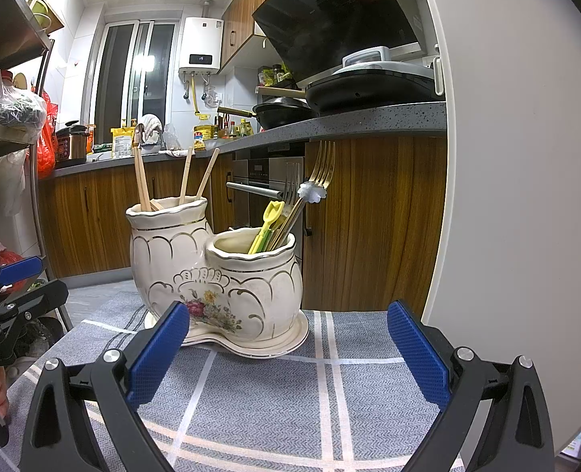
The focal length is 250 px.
> Would you say the grey checked cloth located at <273, 406> sits under 10 cm away from the camera?
No.
> Compare the depth of the spot at pixel <286, 190> and the cream ceramic holder located at <217, 277>. Which is farther?
The spot at pixel <286, 190>.
> In this picture, how far from the camera is the spot at pixel <452, 249> (centimetres)?
22.1 cm.
> Which one is closer to the lens, the spot at pixel <394, 417> or the yellow plastic utensil located at <269, 223>, in this image?
The spot at pixel <394, 417>.
> Quick one: depth of the spot at pixel <317, 252> (centimetres)?
62.6 cm.
